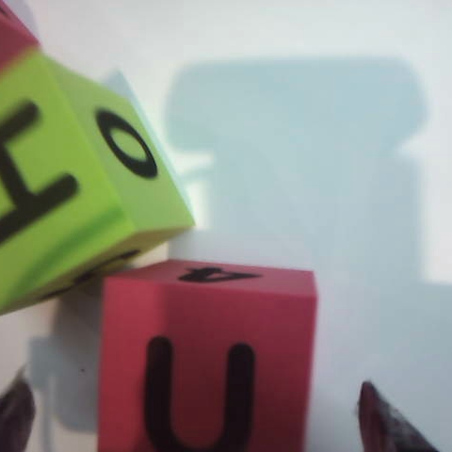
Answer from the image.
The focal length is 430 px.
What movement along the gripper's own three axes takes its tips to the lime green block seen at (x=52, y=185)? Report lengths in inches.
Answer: 1.4 in left, 1.4 in up, 1.2 in forward
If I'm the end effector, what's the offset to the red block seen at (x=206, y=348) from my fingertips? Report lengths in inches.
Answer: 0.1 in right, 0.3 in up, 0.2 in forward
